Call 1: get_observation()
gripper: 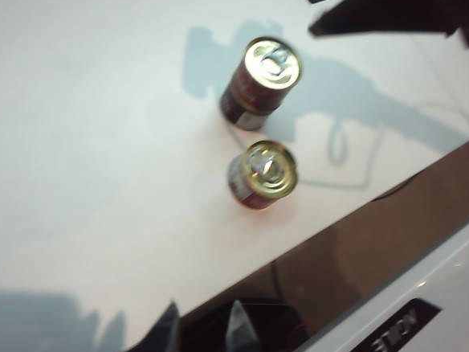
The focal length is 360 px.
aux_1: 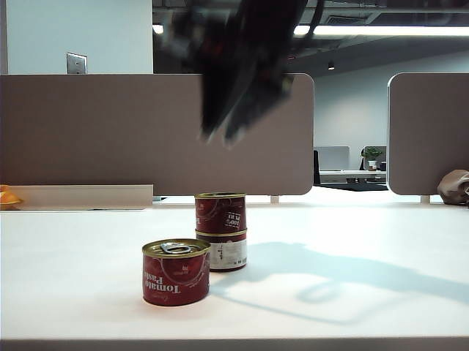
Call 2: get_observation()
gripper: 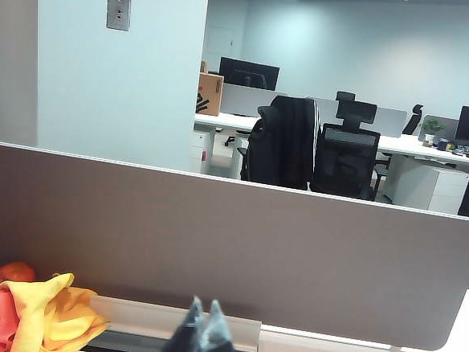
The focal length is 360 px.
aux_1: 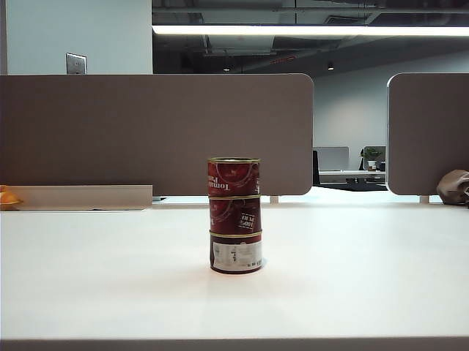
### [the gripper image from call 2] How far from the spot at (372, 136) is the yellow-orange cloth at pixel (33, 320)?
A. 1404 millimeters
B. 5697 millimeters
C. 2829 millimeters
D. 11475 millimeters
C

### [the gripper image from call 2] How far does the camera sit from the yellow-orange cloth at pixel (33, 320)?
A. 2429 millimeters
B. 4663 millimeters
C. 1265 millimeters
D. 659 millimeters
D

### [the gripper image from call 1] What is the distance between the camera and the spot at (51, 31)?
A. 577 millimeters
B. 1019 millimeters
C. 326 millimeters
C

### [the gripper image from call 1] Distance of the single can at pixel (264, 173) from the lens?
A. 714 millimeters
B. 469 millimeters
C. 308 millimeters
C

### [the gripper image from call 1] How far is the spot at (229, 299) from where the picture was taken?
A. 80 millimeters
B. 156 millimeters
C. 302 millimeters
C

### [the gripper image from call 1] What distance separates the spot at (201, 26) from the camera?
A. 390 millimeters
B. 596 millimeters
A

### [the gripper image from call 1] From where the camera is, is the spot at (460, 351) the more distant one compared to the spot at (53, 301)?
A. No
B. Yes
B

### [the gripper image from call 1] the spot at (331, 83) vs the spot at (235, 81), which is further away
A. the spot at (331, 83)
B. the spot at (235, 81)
A

